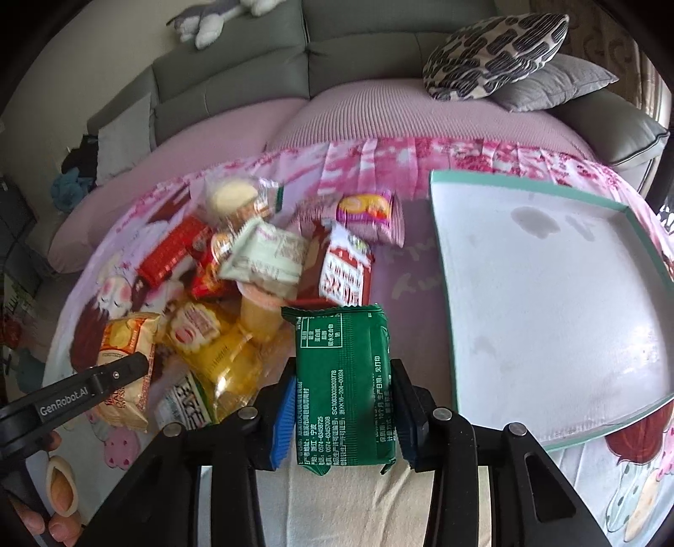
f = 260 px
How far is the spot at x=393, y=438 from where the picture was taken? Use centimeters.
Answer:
9 cm
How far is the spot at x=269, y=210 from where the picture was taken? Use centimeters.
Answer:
22 cm
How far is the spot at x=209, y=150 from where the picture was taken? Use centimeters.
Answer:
49 cm
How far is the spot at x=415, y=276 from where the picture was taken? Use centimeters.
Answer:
19 cm
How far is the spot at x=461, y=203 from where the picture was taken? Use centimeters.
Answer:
22 cm
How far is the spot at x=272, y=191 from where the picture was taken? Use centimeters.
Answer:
22 cm
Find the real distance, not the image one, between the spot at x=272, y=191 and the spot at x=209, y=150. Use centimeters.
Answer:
46 cm
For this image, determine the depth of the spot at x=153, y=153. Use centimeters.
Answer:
67 cm
